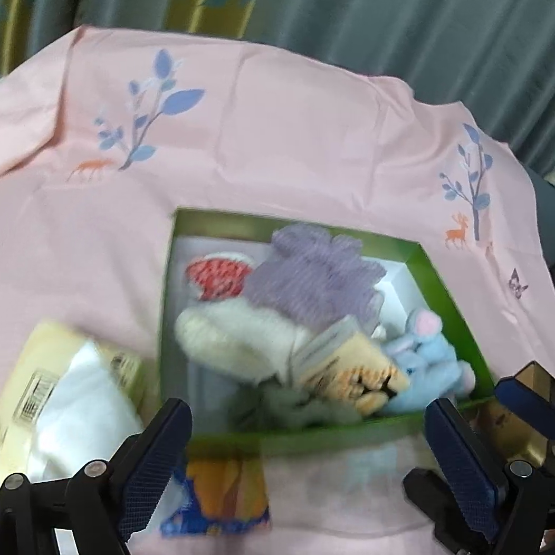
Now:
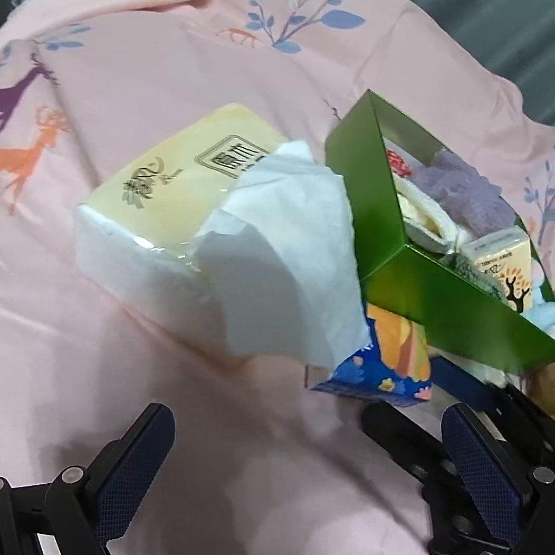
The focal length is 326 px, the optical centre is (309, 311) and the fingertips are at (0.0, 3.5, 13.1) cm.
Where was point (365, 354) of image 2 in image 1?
[185, 512]
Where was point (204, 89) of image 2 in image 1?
[54, 267]
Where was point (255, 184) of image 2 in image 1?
[48, 424]
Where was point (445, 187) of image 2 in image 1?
[267, 293]
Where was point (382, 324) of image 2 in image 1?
[203, 479]
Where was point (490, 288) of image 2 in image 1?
[301, 421]
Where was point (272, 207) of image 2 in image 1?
[63, 439]
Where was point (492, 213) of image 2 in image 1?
[332, 297]
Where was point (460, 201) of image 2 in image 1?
[284, 305]
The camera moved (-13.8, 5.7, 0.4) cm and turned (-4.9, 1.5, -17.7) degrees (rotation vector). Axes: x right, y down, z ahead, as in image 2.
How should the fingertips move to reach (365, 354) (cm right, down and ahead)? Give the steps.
Match in image 1: (185, 512)
Lens distortion: too large to triangulate
Depth ≈ 16.1 cm
Right of the camera ≈ 2.9 cm
Down from the camera ≈ 2.2 cm
Offset = (right, down, depth) − fingertips = (2.9, 2.2, 16.1) − (0.0, 3.5, 13.1) = (2.9, -1.3, 3.0) cm
If I closed now, would that point be between the fingertips? no
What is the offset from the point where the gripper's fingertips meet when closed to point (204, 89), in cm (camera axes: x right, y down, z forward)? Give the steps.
Match in image 1: (54, 267)
Lens distortion: too large to triangulate
Depth ≈ 22.6 cm
Right of the camera ≈ -9.1 cm
Down from the camera ≈ -19.4 cm
Offset = (right, down, depth) − fingertips = (-9.1, -19.4, 22.6) − (0.0, 3.5, 13.1) = (-9.1, -22.9, 9.5) cm
If I closed now, would that point be between the fingertips? no
